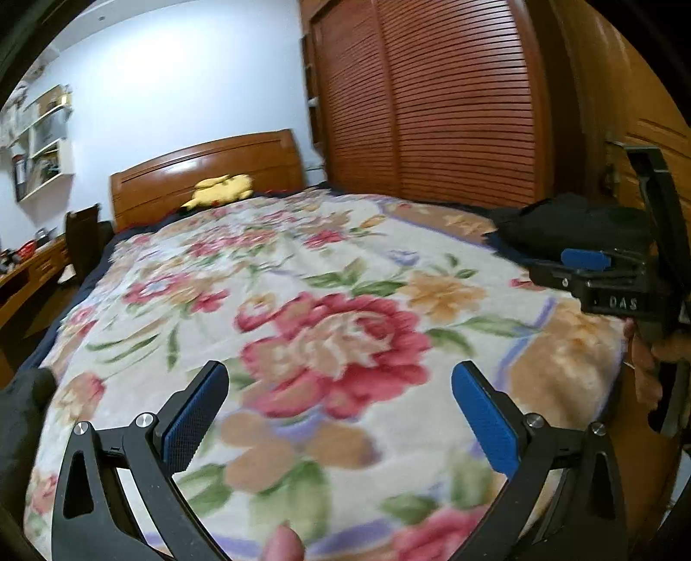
Depth reading at the spot at (190, 348)? 14.6 inches
how far away is the spot at (355, 356) from the camera in this shot 13.2 inches
I'd like the distance from the camera to the spot at (278, 468). 7.9 inches
